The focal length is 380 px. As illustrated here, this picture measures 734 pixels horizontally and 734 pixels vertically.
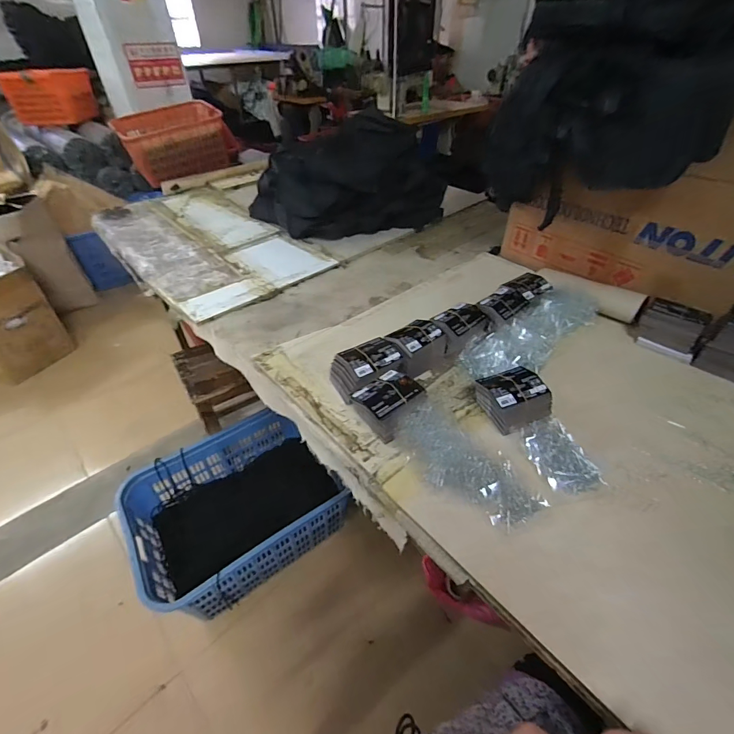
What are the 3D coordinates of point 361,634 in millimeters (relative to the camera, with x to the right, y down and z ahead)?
(-14, 696, 1001)

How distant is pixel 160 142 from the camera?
80.10 inches

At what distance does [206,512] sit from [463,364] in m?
0.851

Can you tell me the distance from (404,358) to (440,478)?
0.239 m

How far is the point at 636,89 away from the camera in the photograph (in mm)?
656

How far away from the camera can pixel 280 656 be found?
3.289ft

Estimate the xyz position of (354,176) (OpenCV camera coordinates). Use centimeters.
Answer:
(-3.7, -54.9, 110.7)

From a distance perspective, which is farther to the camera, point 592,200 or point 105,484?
point 105,484

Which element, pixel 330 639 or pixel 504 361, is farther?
pixel 330 639

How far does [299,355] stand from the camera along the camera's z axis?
2.653ft

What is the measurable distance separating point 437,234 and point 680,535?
968mm

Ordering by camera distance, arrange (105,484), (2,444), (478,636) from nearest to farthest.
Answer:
(478,636) → (105,484) → (2,444)

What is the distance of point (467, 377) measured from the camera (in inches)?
29.73

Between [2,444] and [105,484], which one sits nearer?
[105,484]

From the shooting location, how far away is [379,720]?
0.900 metres

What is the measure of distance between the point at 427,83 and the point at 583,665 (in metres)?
2.832

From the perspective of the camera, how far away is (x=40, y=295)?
5.386ft

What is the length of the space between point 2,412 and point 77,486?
62.2 cm

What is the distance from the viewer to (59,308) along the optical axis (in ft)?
6.309

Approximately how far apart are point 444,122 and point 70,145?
216.3cm

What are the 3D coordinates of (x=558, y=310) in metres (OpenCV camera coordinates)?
(0.392, -0.115, 0.788)

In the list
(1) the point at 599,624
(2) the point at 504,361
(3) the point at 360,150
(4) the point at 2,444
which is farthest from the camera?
(4) the point at 2,444

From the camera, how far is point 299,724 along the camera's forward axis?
2.965 ft
